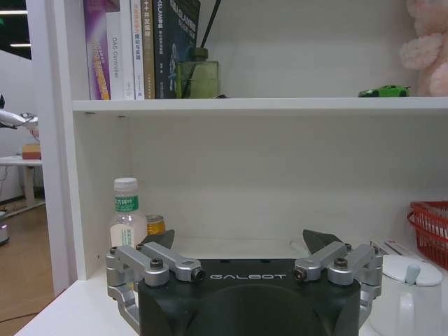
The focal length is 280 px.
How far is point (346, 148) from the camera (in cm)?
69.3
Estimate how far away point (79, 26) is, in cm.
50.6
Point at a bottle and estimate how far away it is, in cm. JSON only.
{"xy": [128, 224], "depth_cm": 48.9}
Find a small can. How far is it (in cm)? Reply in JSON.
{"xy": [156, 222], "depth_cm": 62.2}
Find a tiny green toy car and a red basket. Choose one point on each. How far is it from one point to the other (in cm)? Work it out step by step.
Tiny green toy car: pixel (389, 91), depth ≈ 46.0 cm
Red basket: pixel (428, 217), depth ≈ 59.6 cm
Gap across the image ≈ 28.7 cm
Depth gap = 59.6 − 46.0 = 13.6 cm
Straight-line distance = √(gap across the image² + depth gap²) = √(28.7² + 13.6²) = 31.8 cm
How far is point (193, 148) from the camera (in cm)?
72.3
